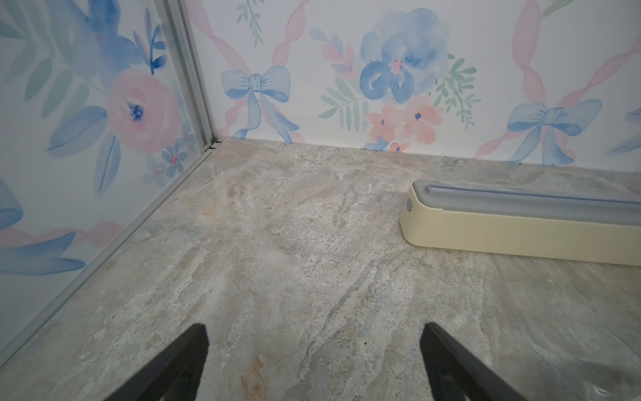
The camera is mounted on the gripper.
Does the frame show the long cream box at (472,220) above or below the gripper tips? above
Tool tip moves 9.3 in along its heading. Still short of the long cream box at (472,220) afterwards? no
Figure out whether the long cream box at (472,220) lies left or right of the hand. right
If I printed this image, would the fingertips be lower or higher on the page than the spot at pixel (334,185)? lower
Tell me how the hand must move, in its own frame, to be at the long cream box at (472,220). right: 6.7 in, down: 1.4 in and forward: 5.7 in
